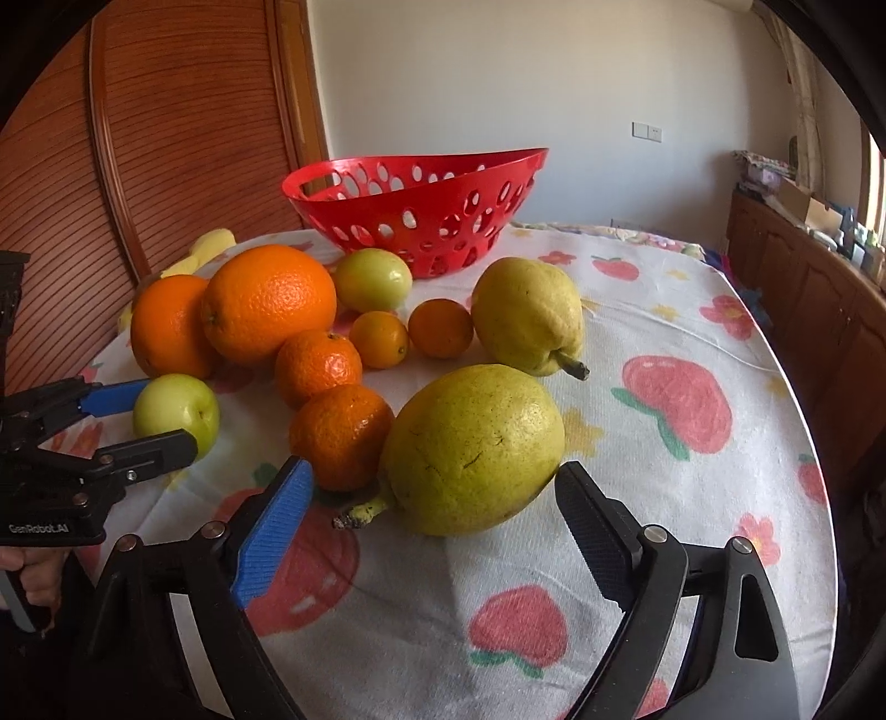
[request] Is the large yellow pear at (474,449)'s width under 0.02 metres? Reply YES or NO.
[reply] NO.
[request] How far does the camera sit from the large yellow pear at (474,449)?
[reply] 9.5 centimetres.
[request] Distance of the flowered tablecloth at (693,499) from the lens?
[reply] 11.2 centimetres.
